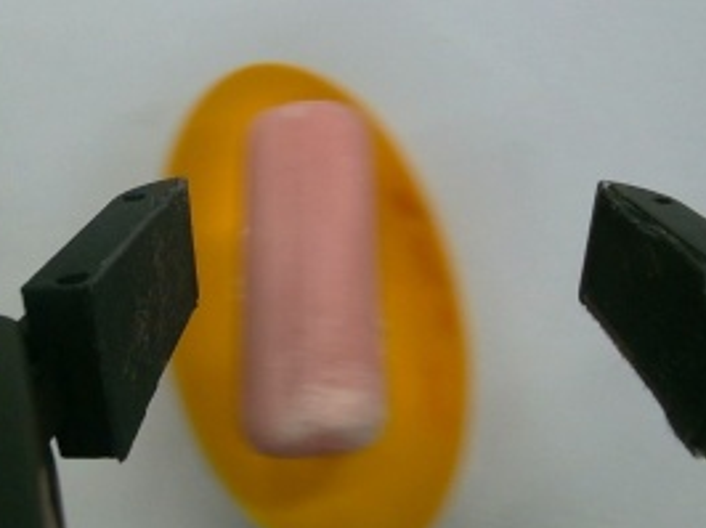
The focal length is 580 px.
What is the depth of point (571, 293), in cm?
19.9
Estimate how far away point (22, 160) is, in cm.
20.2
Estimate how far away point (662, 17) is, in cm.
24.4
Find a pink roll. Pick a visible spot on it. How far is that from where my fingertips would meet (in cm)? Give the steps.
Where the fingertips would meet: pixel (378, 206), depth ≈ 10.8 cm
Pink roll: pixel (311, 303), depth ≈ 13.1 cm
Ahead = object depth - fingertip depth = 13.1 - 10.8 = 2.3 cm
Right of the fingertips ≈ -1.4 cm
Down from the fingertips ≈ 2.1 cm
Straight-line distance = √(ahead² + right² + down²) = √(2.3² + (-1.4)² + 2.1²) = 3.4 cm
